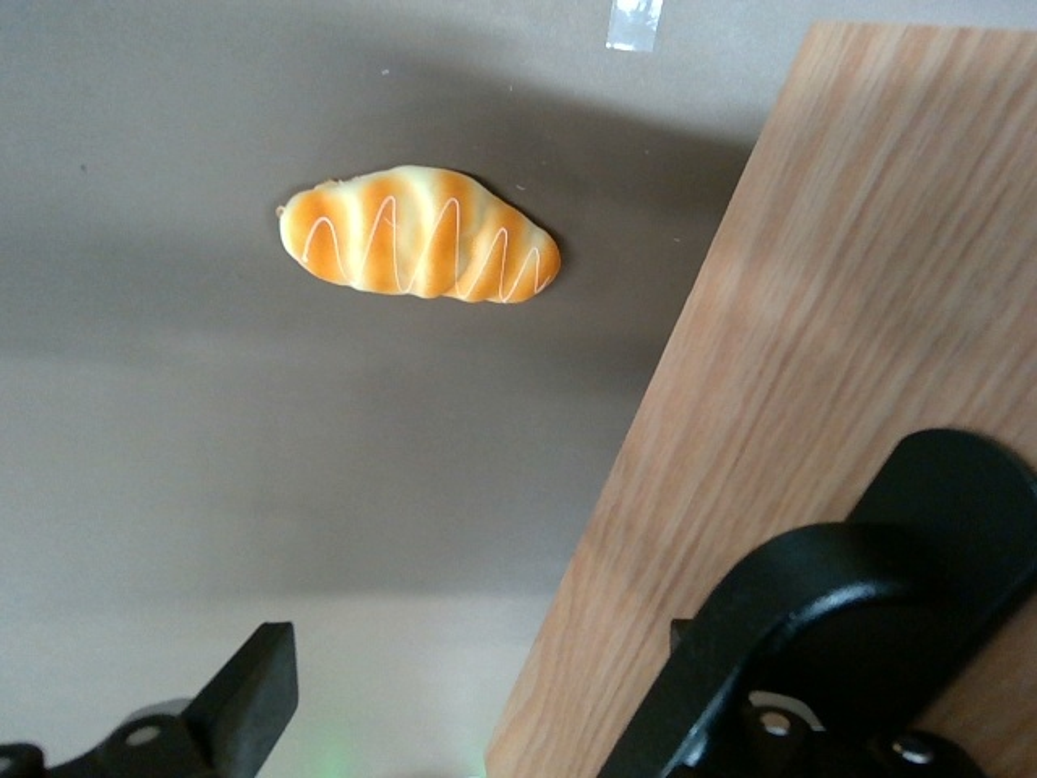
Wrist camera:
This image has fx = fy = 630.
The real-world length of the bread roll comes to approximately 13.4 cm.
For the bread roll, the width is 6.0 cm.
